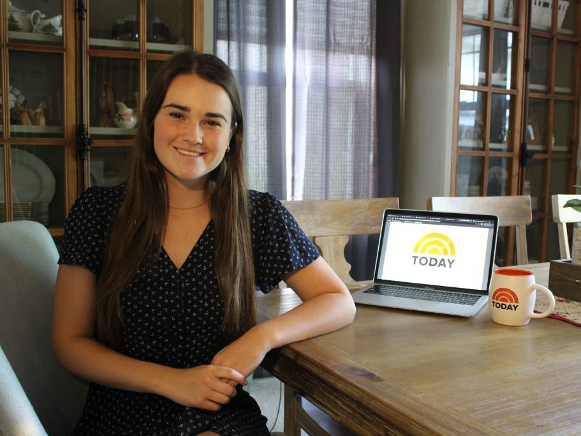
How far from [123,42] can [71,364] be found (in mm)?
1458

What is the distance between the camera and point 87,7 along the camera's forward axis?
2072mm

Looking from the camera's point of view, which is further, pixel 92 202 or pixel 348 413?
pixel 92 202

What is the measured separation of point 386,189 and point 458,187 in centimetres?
39

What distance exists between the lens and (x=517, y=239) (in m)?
2.05

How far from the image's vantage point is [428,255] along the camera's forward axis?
1319 mm

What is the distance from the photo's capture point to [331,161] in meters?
2.86

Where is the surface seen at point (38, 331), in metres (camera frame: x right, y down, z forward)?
(-0.50, 0.23, 1.13)

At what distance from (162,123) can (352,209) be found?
75 centimetres

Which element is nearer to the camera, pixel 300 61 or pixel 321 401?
pixel 321 401

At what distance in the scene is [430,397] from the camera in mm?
723

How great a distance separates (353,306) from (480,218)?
1.32ft

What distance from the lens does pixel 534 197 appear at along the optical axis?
10.6ft

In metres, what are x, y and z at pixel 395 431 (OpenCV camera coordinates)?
(0.13, 0.27, 0.70)

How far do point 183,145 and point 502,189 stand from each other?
241cm

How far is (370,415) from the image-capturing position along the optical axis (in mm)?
750

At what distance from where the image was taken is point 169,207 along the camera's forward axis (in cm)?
123

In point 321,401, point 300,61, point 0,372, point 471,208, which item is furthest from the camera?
point 300,61

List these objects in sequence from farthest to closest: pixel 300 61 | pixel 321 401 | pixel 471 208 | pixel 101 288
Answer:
1. pixel 300 61
2. pixel 471 208
3. pixel 101 288
4. pixel 321 401

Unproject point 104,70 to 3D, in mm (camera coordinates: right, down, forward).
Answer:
(-700, -554, 2116)

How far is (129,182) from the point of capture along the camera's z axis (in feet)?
3.95

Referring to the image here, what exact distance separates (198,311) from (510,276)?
62 centimetres
